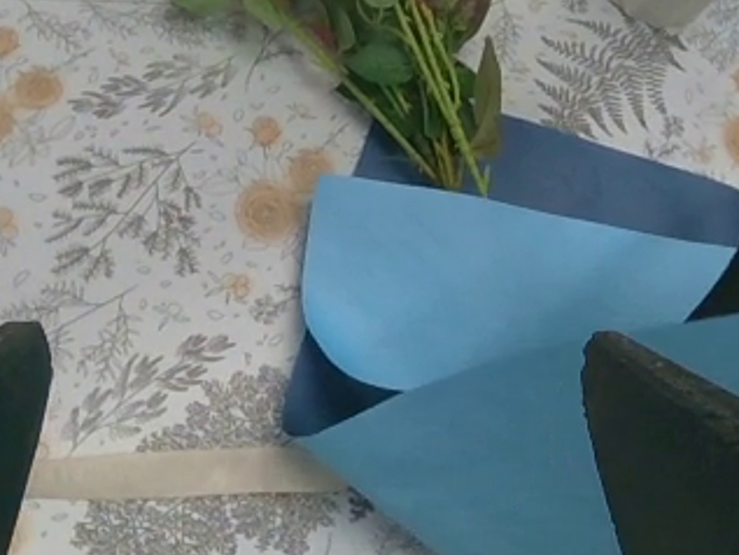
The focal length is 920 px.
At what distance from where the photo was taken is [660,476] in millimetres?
119

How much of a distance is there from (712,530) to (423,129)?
1.610 ft

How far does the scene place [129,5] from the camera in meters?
0.584

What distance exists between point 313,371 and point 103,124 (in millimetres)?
199

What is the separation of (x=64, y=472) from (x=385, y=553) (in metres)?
0.182

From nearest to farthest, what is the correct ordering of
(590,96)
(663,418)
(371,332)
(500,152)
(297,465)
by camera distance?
1. (663,418)
2. (297,465)
3. (371,332)
4. (500,152)
5. (590,96)

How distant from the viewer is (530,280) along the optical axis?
0.570 metres

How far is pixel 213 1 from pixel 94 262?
0.602 feet

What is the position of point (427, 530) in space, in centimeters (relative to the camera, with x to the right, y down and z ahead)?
(3.0, 13.3, 49.1)

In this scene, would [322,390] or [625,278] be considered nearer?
[322,390]

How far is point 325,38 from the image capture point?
23.37 inches

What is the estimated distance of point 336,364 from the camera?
533mm

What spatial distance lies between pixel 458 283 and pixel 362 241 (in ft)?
0.207

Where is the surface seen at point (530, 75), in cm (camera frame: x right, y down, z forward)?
(11.3, -14.3, 64.9)

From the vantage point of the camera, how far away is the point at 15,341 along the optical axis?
134mm

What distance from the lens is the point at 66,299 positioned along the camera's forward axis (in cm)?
51.4

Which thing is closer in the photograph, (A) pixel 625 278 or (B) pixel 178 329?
(B) pixel 178 329

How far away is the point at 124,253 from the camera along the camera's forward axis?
531mm

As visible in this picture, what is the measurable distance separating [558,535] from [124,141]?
0.336 m

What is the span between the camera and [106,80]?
56.2 centimetres

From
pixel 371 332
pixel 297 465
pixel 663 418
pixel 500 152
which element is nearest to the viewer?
pixel 663 418

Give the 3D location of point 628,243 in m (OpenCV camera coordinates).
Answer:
(0.165, -0.022, 0.593)

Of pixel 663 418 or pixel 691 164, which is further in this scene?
pixel 691 164
